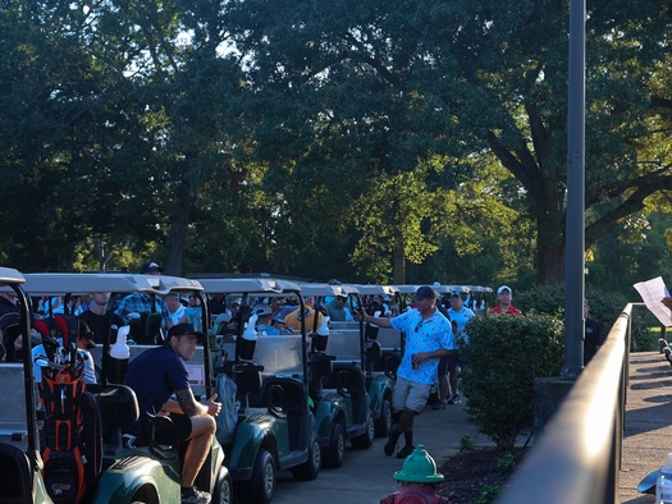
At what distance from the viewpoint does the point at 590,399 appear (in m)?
1.62

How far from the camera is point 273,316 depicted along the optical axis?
16.2 metres

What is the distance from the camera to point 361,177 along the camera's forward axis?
2913 cm

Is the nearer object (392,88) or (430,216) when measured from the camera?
(392,88)

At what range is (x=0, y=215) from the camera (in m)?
41.7

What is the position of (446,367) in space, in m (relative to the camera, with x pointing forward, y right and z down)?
(17.69, 1.64, 1.73)

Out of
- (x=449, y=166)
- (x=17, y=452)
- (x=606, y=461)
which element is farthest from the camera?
(x=449, y=166)

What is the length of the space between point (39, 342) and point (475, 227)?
38945 millimetres

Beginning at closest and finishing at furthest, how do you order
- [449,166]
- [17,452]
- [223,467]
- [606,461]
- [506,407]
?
[606,461] → [17,452] → [223,467] → [506,407] → [449,166]

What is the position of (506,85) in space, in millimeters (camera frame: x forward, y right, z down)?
(25358, 3612, -3547)

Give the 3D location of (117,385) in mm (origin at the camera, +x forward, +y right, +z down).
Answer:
(8433, -1576, 963)

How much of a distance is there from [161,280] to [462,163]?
17185mm

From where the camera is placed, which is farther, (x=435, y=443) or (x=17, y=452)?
(x=435, y=443)

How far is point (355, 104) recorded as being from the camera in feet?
87.4

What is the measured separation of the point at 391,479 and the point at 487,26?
1560cm

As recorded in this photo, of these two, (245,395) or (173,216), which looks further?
(173,216)

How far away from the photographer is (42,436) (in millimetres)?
7720

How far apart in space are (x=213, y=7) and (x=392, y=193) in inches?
313

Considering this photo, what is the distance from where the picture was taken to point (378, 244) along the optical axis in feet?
152

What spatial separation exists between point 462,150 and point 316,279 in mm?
24207

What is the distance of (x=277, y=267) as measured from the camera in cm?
4597

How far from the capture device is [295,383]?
1162 centimetres

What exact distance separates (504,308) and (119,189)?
26755 millimetres
